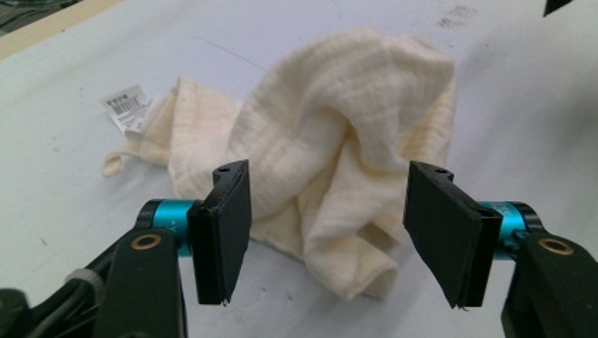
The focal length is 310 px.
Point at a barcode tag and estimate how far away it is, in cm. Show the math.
Location: (126, 103)
Opposite edges: (113, 119), (146, 100)
Apparent span = √((146 − 113)² + (119 − 100)²) = 38 px
Physical span ≈ 2.8 cm
Depth = focal length × physical span / apparent span = 310 × 2.8 / 38 = 22.8 cm
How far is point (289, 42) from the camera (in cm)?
28.4
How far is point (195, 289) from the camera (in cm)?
16.3
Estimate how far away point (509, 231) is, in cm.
7.3
